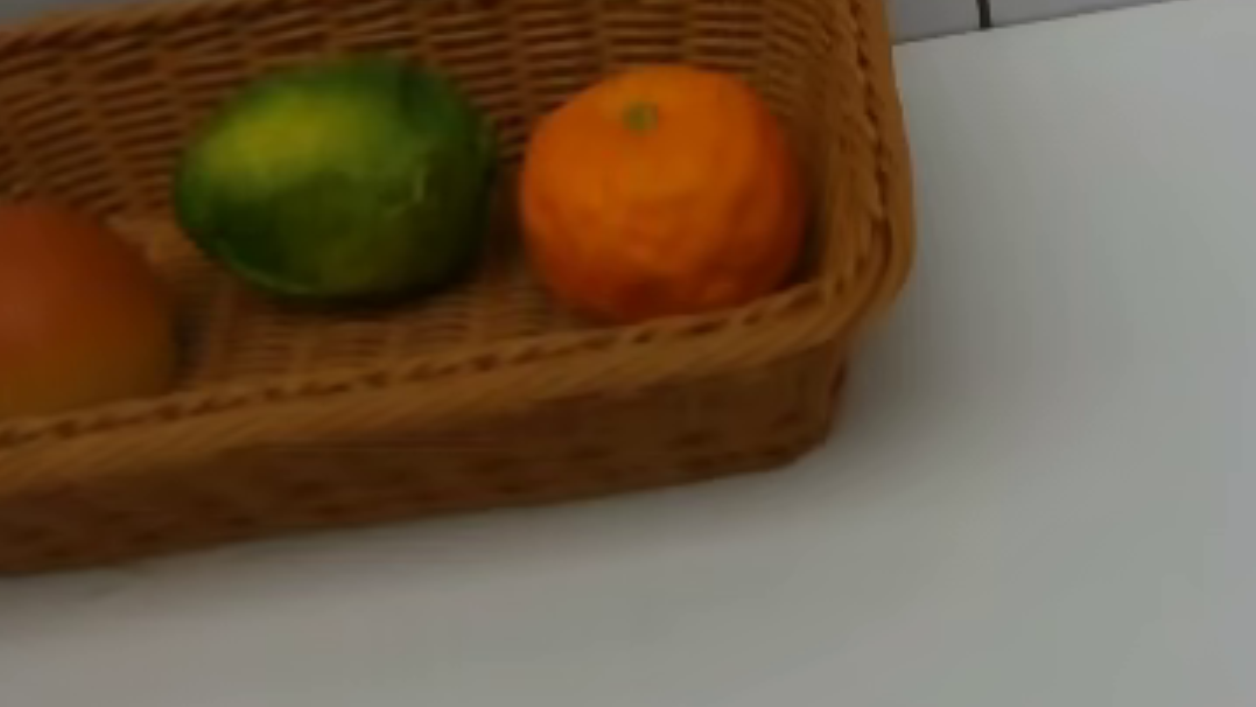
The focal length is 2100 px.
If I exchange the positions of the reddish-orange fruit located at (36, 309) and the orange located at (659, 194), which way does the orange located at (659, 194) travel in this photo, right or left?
left

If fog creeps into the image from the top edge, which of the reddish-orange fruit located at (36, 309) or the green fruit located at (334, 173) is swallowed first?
the green fruit

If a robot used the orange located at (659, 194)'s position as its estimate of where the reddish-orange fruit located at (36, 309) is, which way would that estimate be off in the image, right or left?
right

